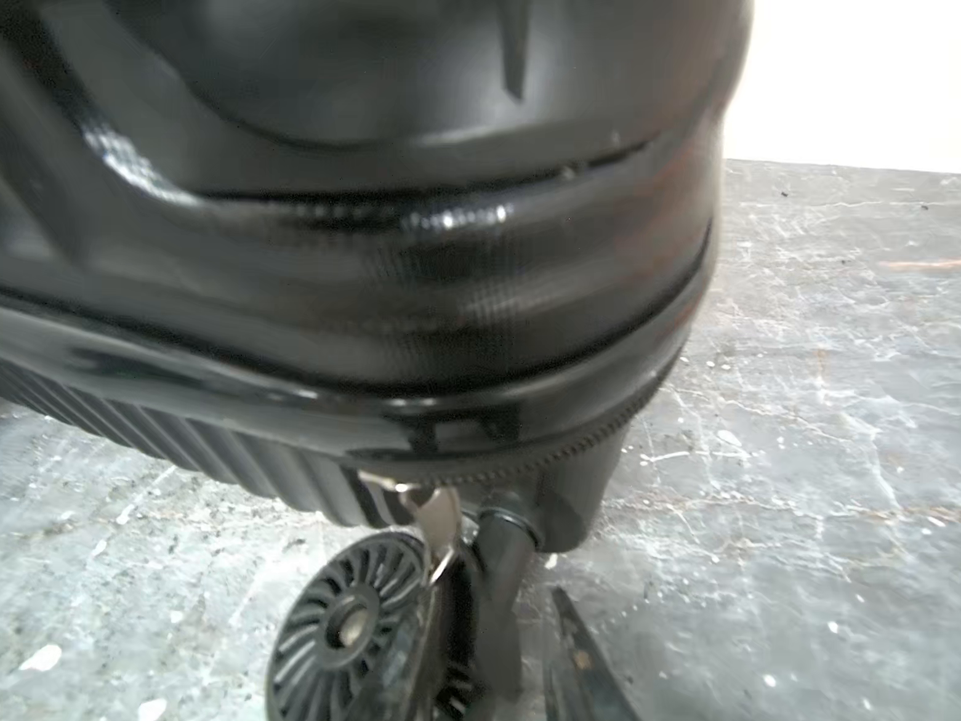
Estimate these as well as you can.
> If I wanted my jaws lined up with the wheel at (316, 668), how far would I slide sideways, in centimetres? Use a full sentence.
Compared with the fingertips, the wheel at (316, 668) sits off to the side by 4.3 centimeters to the left.
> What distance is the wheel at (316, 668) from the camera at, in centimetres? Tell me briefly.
The depth at the wheel at (316, 668) is 9.8 centimeters.
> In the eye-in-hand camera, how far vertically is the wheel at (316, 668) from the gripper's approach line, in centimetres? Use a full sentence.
In the tool frame, the up-or-down offset from the tool line to the wheel at (316, 668) is 1.5 centimeters down.
